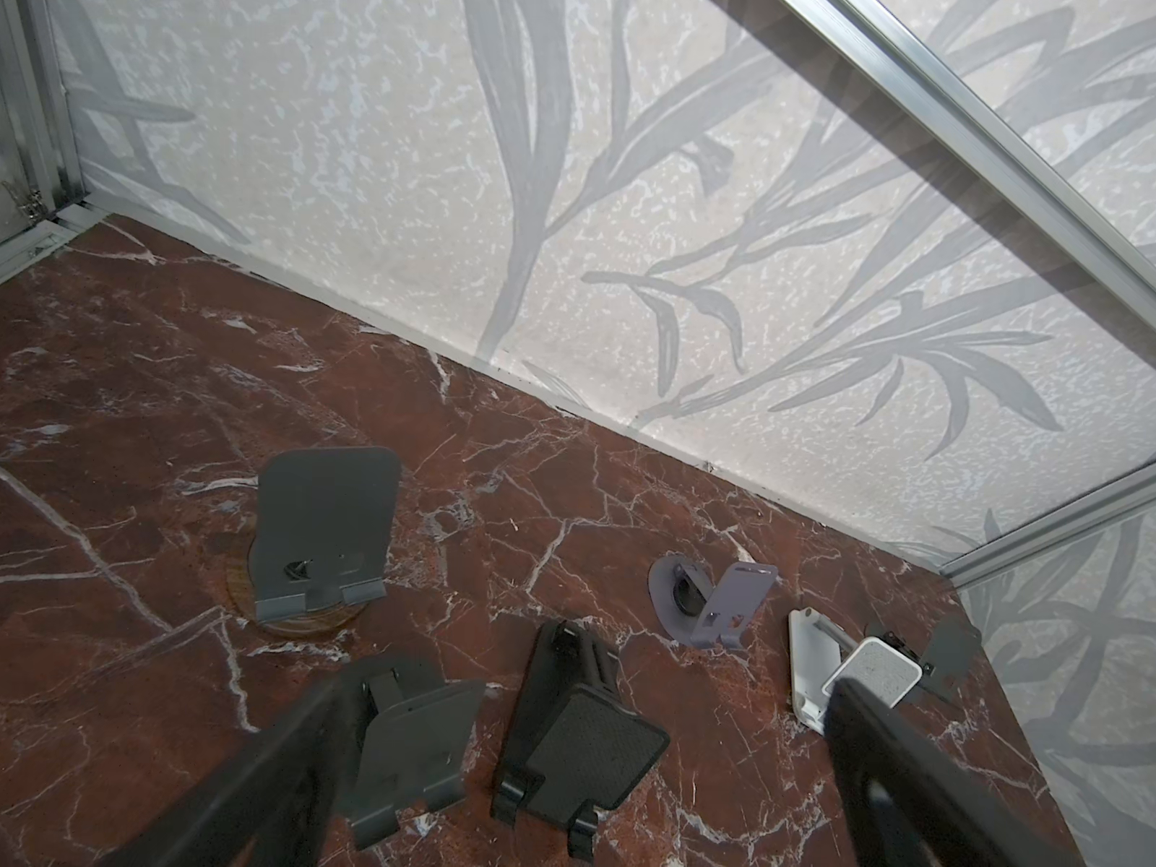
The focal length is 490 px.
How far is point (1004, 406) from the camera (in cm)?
57.8
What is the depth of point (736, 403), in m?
0.592
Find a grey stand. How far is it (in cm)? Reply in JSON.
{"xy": [712, 603], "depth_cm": 40.9}
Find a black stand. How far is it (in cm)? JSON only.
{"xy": [582, 748], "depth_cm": 28.0}
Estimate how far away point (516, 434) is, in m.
0.493
